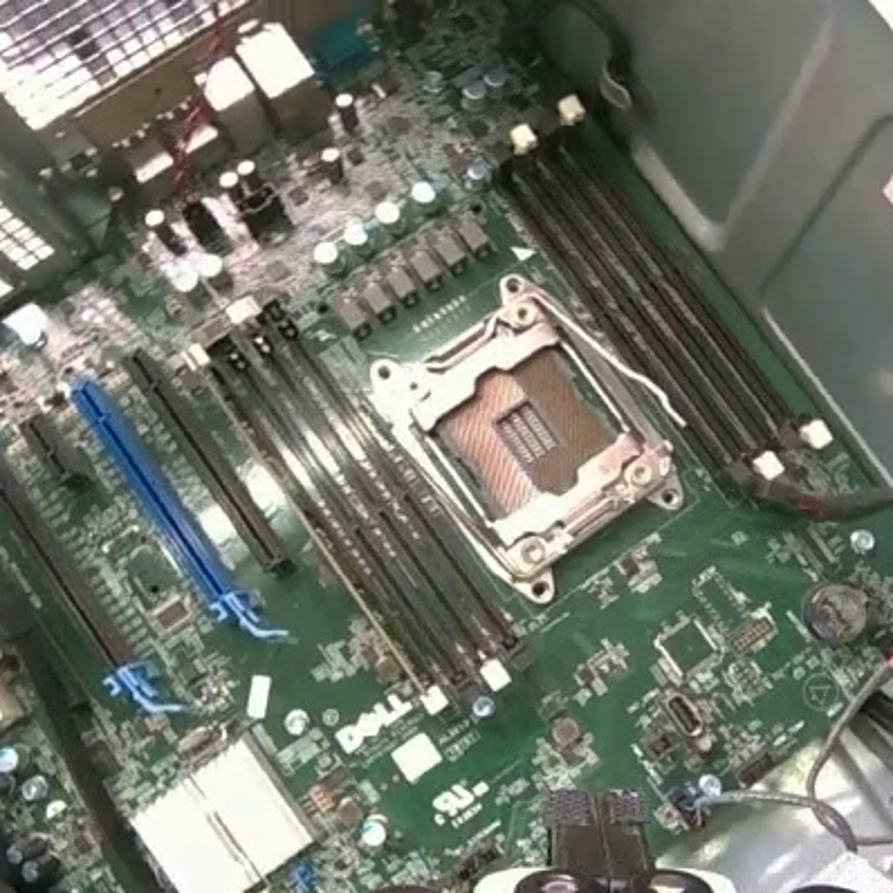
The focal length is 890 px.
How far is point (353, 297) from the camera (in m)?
0.317
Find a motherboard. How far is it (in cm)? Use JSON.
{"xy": [333, 521], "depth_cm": 30.6}
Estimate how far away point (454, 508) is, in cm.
30.1
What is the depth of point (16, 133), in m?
0.275
